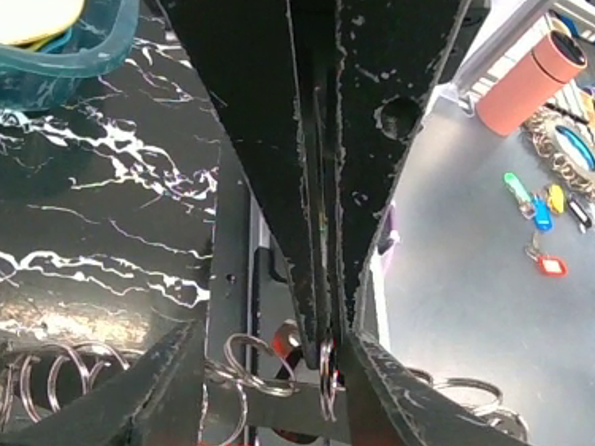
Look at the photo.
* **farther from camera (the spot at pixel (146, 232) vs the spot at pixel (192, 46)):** the spot at pixel (146, 232)
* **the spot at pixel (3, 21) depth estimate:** 49.6 cm
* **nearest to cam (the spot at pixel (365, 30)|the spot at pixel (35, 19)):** the spot at pixel (365, 30)
